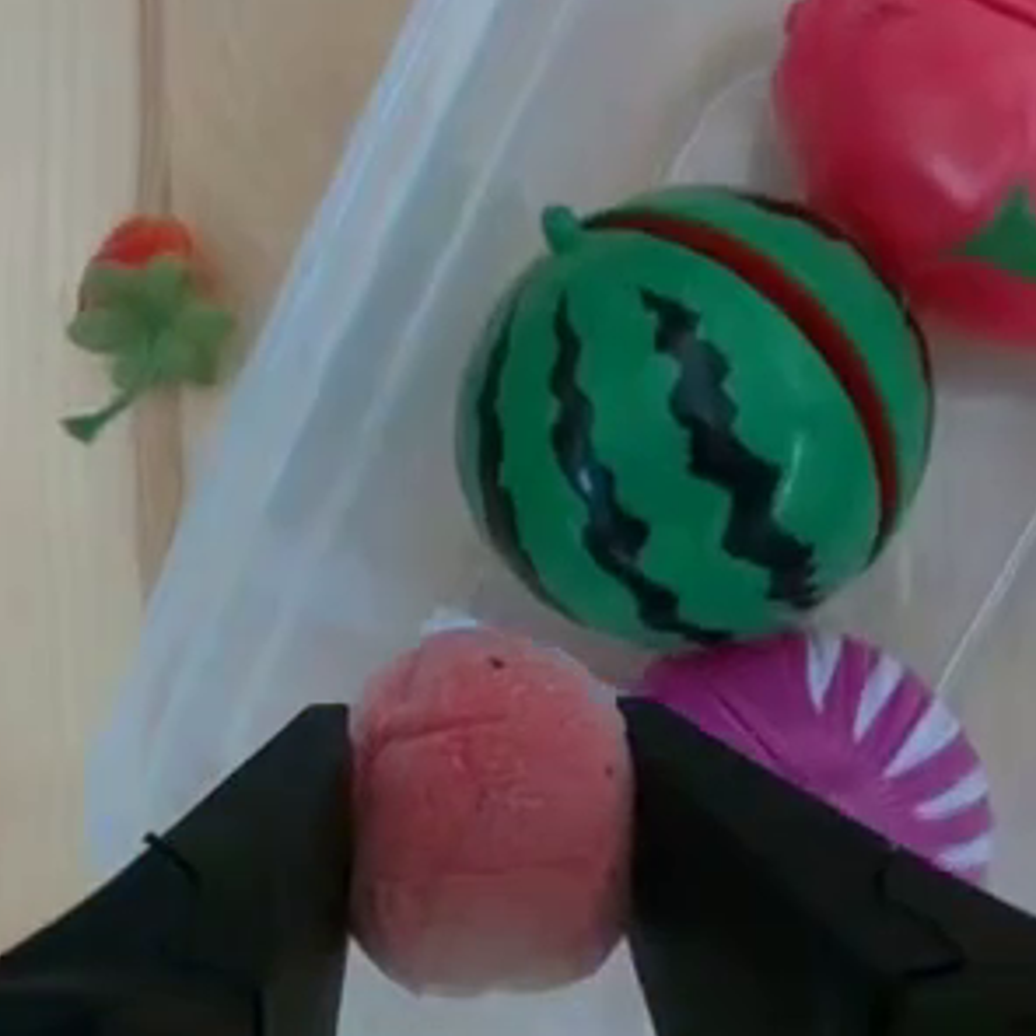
### Looking at the green striped ball near 694,407, how wide is it in meters? Format: JSON
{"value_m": 0.057}

### Give me the range from the camera to the red oval fruit near 1020,113. In meters, please. Format: JSON
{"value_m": 0.135}

